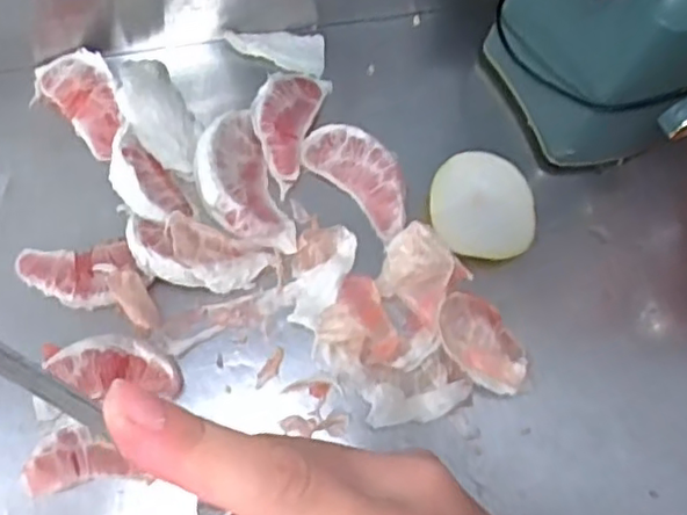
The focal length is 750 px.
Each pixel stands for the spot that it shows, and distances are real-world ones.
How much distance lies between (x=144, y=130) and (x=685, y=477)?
0.46m

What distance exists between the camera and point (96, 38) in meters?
0.58

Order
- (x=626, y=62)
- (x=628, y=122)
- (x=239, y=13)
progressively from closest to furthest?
1. (x=626, y=62)
2. (x=628, y=122)
3. (x=239, y=13)

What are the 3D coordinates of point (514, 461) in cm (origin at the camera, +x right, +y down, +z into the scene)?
(12.0, 14.3, 52.8)

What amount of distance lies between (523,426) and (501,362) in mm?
49

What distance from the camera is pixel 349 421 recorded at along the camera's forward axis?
0.52 m

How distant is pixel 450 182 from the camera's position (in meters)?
0.56

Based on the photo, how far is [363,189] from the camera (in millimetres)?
563

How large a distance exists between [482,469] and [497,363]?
0.07 metres

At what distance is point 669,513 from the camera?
0.53m

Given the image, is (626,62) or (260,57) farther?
(260,57)

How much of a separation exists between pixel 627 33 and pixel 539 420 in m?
0.27

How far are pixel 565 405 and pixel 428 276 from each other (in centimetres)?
13.4

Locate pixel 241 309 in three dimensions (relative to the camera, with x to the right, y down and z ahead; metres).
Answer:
(-0.073, 0.037, 0.532)

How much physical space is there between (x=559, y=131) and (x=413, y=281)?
0.510ft

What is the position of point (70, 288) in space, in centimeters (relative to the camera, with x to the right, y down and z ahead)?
(-19.2, 2.2, 51.7)

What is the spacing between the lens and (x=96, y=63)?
56.5 centimetres

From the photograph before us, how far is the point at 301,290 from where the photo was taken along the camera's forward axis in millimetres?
538

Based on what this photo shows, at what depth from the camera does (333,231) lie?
550mm

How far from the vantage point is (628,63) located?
455 millimetres

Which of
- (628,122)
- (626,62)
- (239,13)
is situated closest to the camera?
(626,62)

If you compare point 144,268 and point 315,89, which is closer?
point 144,268
